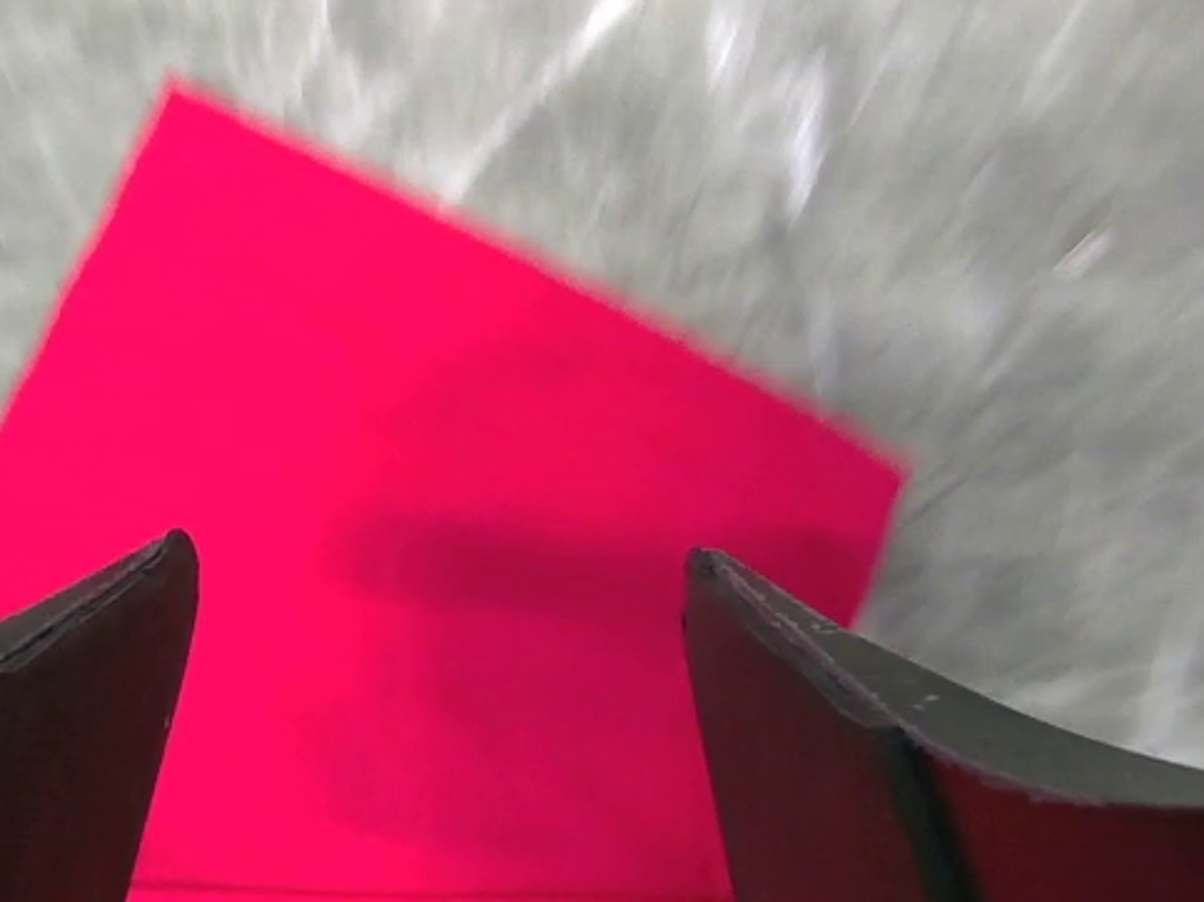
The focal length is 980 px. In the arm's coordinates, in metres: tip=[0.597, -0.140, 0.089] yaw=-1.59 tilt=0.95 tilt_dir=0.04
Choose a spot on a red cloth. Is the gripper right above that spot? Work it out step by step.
Red cloth: pixel (442, 474)
Going straight down, the gripper lands at: (475, 550)
Error right in the picture ≈ -0.007 m
Error up in the picture ≈ 0.016 m
Picture right, in the arm's axes = (cos(yaw), sin(yaw)) = (cos(-1.59), sin(-1.59)) = (-0.019, -1.000)
Picture up, in the arm's axes = (-sin(yaw), cos(yaw)) = (1.000, -0.019)
Move = error right · picture right + error up · picture up = -0.007 · (-0.019, -1.000) + 0.016 · (1.000, -0.019) = (0.016, 0.007) m
Goal = tip + move = (0.597, -0.140) + (0.016, 0.007) = (0.613, -0.133) m
Distance to move = √(0.016² + 0.007²) = 0.017 m
Lined up (within 0.02 m)? 0.017 < 0.02, so yes
